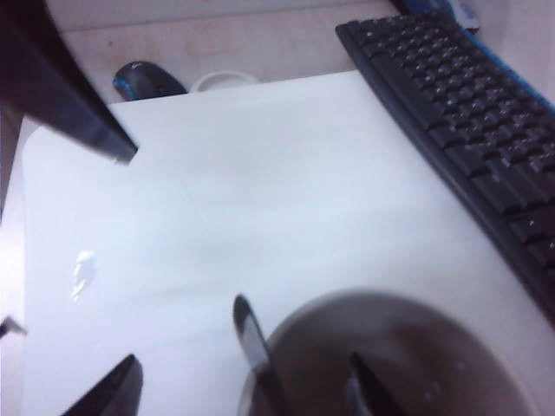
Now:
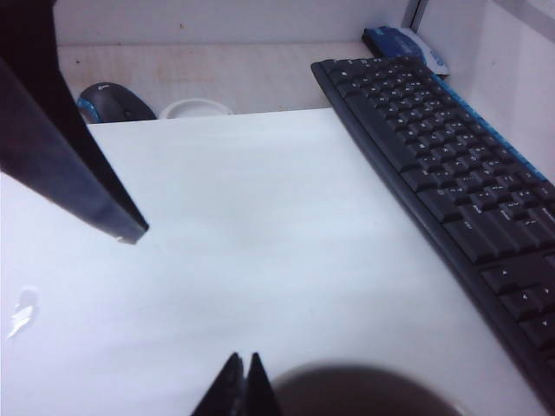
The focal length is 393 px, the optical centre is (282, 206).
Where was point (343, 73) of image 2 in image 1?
[369, 33]
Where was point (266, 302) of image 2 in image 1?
[299, 258]
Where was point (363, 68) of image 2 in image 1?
[389, 27]
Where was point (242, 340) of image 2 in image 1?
[278, 291]
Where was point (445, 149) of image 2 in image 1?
[473, 104]
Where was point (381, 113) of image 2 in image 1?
[407, 72]
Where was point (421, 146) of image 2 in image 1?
[449, 102]
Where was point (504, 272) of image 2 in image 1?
[531, 222]
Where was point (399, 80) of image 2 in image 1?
[426, 36]
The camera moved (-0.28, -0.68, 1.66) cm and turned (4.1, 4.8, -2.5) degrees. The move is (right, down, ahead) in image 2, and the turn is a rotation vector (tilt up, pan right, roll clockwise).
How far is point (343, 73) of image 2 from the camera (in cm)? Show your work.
In image 1: (369, 33)
Lens distortion: small
Without the rotation = (369, 33) rotated by (-4.1, -4.8, 2.5) degrees = (340, 71)
Disparity in x = 340 − 343 = -3 px, too small to triangulate
Depth ≈ 43.4 cm
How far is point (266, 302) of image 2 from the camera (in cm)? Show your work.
In image 1: (299, 258)
Lens distortion: small
Without the rotation = (299, 258) rotated by (-4.1, -4.8, 2.5) degrees = (263, 287)
Disparity in y = 287 − 302 = -15 px
Pixels from centre = 287 − 206 = 81 px
Depth = (focal length × move down − pixels from centre × move ahead) ÷ disparity = (393 × (-0.68) − 81 × 1.66) ÷ (-15) = (-267.24 − 134.46) ÷ (-15) = -401.7 ÷ (-15) = 26.8 cm
